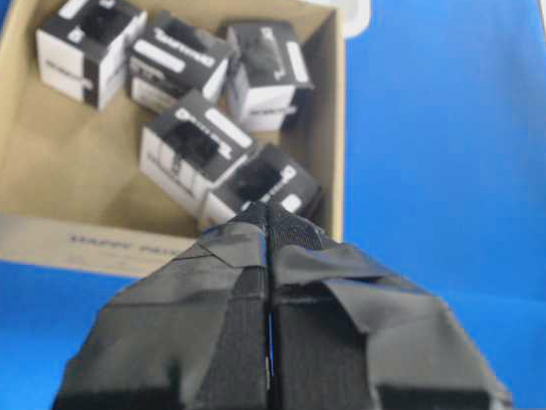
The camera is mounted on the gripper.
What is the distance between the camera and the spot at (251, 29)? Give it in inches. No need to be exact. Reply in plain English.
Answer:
In camera coordinates, the spot at (251, 29) has a depth of 17 in.
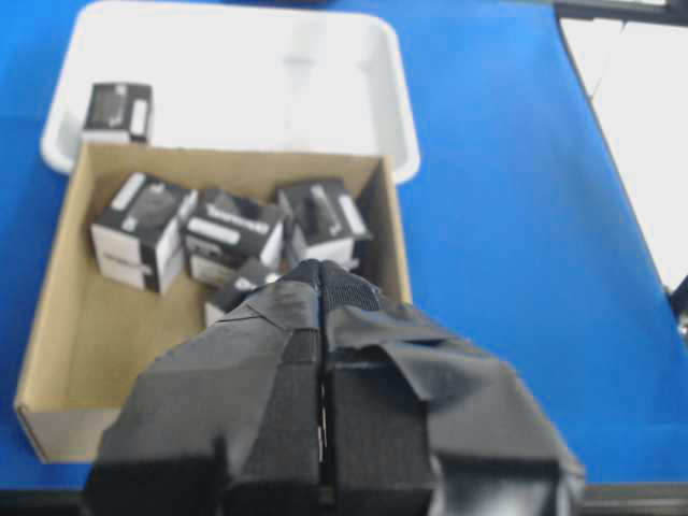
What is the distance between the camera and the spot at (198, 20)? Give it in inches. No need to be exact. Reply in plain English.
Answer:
In camera coordinates, the spot at (198, 20) has a depth of 25 in.
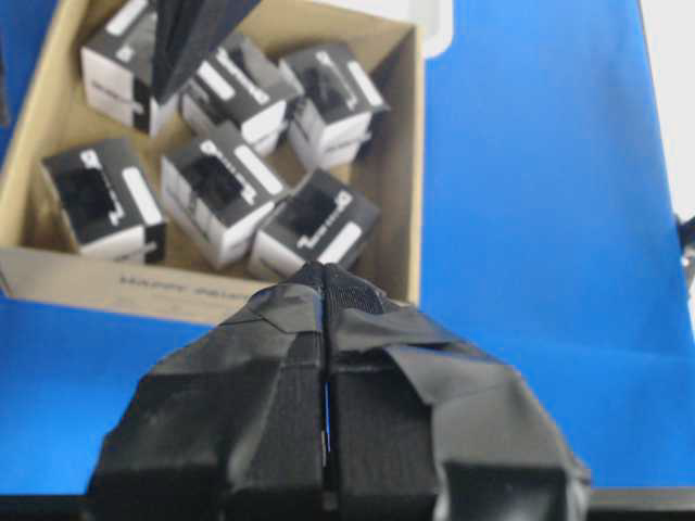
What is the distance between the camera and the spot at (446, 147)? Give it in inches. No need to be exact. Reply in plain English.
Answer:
In camera coordinates, the spot at (446, 147) has a depth of 19 in.
